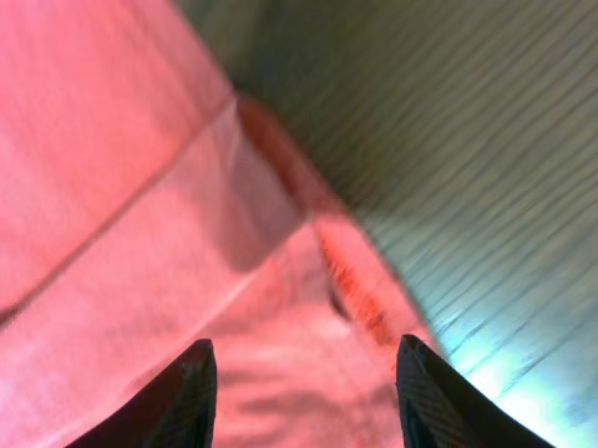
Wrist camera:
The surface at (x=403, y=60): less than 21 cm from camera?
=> Yes
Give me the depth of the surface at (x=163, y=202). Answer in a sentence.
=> The surface at (x=163, y=202) appears at a camera distance of 15.6 cm.
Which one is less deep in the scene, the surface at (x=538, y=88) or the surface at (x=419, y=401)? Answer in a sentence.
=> For the surface at (x=538, y=88) versus the surface at (x=419, y=401), closer to the camera is the surface at (x=419, y=401).
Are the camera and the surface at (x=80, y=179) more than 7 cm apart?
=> Yes
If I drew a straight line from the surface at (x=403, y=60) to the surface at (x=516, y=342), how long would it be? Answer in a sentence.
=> The real-world distance between the surface at (x=403, y=60) and the surface at (x=516, y=342) is approximately 10.6 cm.
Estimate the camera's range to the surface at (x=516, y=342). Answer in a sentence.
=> Measured from the camera, the surface at (x=516, y=342) is 14.2 cm away.
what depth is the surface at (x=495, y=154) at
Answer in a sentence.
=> The surface at (x=495, y=154) has a depth from the camera of 13.3 cm.
